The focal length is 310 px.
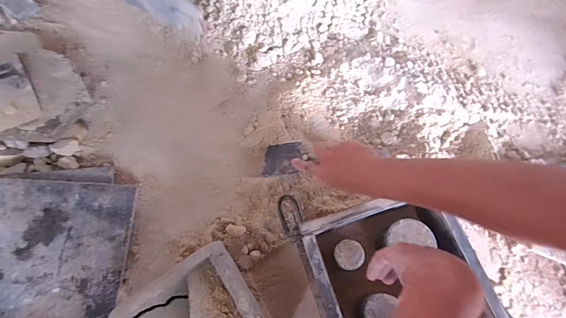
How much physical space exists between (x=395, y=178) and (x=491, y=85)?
0.509m

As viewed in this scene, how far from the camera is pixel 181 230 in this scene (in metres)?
0.605

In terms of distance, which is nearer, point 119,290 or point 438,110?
point 119,290

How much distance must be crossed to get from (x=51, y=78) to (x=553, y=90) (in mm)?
1112

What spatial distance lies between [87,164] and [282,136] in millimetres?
417

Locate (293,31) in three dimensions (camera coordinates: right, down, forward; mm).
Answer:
(26, -304, 734)

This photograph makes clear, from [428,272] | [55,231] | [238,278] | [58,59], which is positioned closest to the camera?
[428,272]

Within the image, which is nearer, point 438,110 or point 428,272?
point 428,272

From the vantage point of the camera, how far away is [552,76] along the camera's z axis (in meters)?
0.734

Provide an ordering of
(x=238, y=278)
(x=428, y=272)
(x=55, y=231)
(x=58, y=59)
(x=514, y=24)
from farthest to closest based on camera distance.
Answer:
(x=514, y=24) > (x=58, y=59) > (x=55, y=231) > (x=238, y=278) > (x=428, y=272)

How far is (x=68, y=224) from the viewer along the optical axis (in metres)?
0.566

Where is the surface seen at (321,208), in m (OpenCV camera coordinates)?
(0.073, 0.094, 0.588)

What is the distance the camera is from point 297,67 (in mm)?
725

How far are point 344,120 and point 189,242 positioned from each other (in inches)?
16.20

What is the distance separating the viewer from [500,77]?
725mm

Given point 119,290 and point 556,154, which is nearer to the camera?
point 119,290

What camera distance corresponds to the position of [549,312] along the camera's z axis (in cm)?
55.1

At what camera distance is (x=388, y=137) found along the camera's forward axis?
2.092 feet

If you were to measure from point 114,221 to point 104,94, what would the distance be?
0.311 m

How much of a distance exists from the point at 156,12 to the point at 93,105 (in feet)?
0.824

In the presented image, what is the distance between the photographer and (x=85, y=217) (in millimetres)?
576

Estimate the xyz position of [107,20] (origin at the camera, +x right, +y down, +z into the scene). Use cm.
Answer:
(-44.7, -35.2, 78.5)

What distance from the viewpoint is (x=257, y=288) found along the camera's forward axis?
0.559 metres
